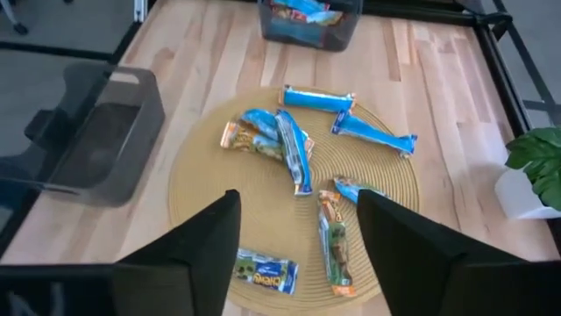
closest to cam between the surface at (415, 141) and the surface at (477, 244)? surface at (477, 244)
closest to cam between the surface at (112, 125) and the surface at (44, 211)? surface at (44, 211)
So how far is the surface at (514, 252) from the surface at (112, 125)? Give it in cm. 61.8
